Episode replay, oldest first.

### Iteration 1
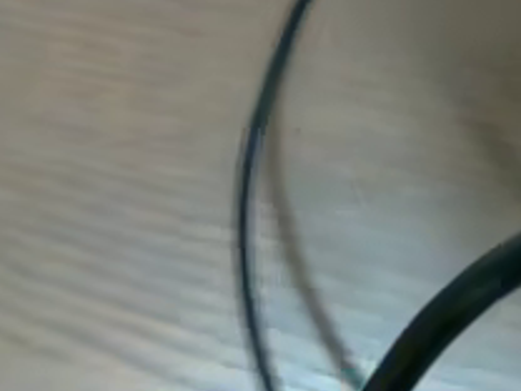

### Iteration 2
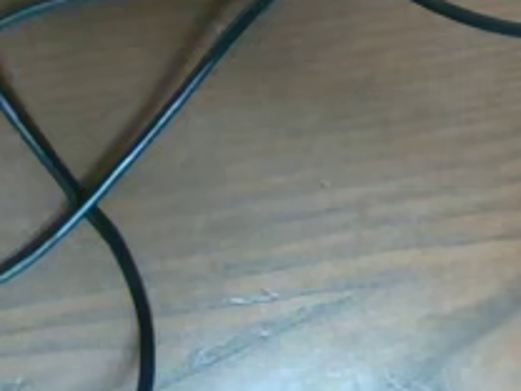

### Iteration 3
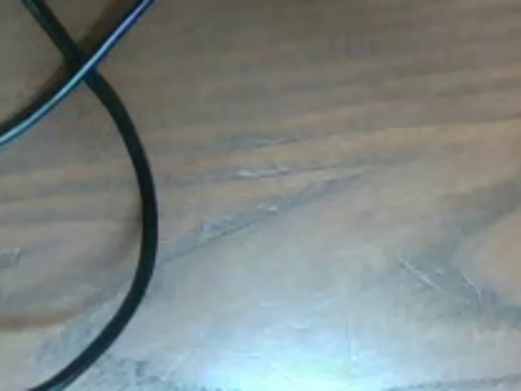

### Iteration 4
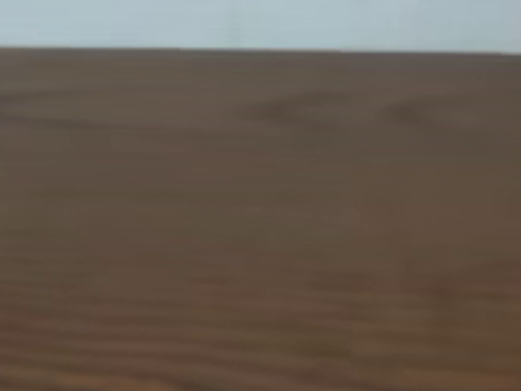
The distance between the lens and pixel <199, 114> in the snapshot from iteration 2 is 10.7 inches.
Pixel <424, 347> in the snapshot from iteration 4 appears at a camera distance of 13.5 inches.
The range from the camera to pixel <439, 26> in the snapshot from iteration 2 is 11.1 inches.
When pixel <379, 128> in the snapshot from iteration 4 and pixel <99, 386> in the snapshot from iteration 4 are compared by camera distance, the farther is pixel <379, 128> in the snapshot from iteration 4.
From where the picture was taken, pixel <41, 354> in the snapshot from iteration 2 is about 10.4 inches away.
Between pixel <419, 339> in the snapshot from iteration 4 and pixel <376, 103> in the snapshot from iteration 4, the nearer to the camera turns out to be pixel <419, 339> in the snapshot from iteration 4.
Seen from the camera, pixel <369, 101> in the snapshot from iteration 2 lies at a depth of 11.0 inches.
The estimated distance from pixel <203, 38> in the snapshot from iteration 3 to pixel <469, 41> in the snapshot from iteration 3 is 3.4 inches.
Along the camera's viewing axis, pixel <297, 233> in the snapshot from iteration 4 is 16.3 inches out.
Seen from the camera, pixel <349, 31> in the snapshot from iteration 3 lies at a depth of 10.2 inches.
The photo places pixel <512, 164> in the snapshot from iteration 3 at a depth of 10.5 inches.
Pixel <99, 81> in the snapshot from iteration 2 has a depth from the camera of 10.6 inches.
